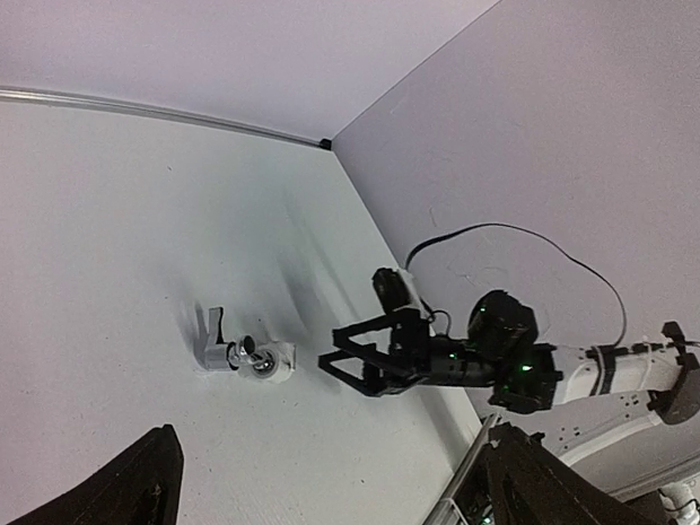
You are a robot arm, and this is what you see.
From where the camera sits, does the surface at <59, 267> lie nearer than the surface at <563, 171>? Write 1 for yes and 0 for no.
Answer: 1
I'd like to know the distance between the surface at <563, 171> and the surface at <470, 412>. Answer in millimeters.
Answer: 518 mm
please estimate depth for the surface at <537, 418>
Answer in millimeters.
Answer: 696 mm
